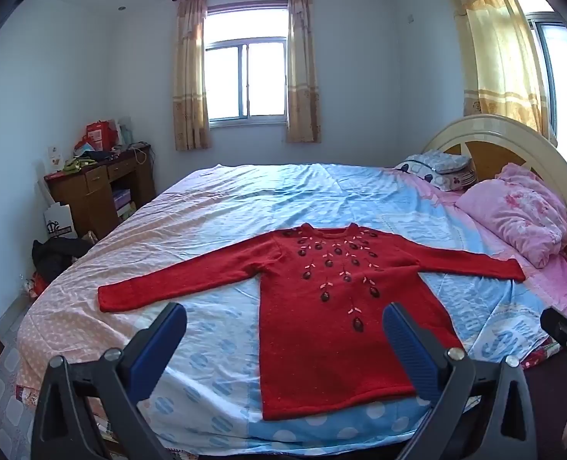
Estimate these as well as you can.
### Which is farther from the spot the photo was taken from, the spot at <140, 376> or the spot at <283, 335>?
a: the spot at <140, 376>
b: the spot at <283, 335>
b: the spot at <283, 335>

### From the camera's viewpoint, is the spot at <212, 103> closer in than the spot at <473, 272>?
a: No
b: Yes
a: No

### How far away does the spot at <400, 89> sit from the point where this was shot?
a: 6.6 feet
b: 14.3 feet
c: 3.1 feet
d: 30.8 feet
a: 6.6 feet

